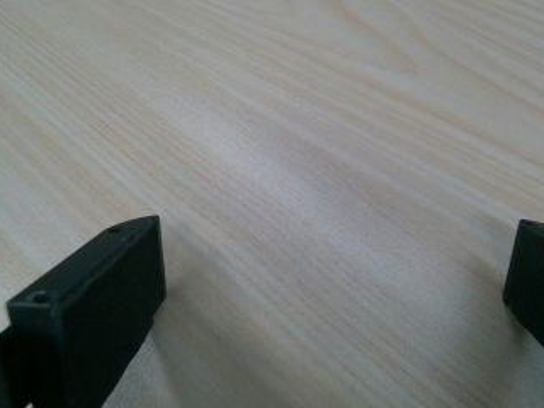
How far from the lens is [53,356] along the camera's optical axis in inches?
2.06

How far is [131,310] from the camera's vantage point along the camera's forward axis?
0.230ft

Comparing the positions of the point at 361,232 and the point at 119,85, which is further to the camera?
the point at 119,85

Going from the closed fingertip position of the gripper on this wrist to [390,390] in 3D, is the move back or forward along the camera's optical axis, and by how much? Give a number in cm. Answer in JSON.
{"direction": "back", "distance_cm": 2.1}

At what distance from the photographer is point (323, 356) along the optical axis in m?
0.10

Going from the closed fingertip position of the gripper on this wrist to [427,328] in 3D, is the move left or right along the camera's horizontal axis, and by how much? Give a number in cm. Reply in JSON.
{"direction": "right", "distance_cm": 2.5}

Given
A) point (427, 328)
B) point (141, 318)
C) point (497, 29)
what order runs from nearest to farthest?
point (141, 318) → point (427, 328) → point (497, 29)

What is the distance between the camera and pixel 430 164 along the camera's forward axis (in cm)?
11.8

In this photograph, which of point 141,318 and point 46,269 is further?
point 46,269

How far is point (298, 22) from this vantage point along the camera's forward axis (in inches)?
5.93

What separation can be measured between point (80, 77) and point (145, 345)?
0.338ft

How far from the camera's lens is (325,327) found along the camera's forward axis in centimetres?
9.8

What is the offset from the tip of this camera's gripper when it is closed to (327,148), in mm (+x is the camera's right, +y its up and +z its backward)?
(2, 25, -11)

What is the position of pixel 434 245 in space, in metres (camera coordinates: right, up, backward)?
(0.048, -0.012, -0.106)

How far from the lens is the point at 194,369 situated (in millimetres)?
96

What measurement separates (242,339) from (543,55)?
0.499ft

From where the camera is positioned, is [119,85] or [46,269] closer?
[46,269]

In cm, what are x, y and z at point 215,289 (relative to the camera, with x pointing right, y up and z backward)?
(-1.6, -2.4, -10.5)

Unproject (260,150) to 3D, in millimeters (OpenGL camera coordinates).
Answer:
(-3, 18, -124)

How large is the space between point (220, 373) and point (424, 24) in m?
0.15

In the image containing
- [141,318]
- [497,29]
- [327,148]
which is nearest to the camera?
[141,318]

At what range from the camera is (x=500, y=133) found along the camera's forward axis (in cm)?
12.2

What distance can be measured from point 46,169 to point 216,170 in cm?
5.6

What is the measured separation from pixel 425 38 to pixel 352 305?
0.11m

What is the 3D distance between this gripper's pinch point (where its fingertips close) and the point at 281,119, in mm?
42

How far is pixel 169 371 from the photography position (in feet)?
0.32

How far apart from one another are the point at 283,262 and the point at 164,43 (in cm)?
10.2
